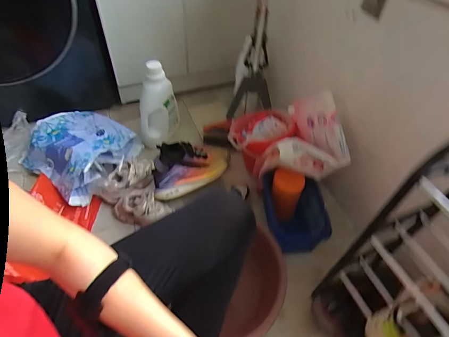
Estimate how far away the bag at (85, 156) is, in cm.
100.6
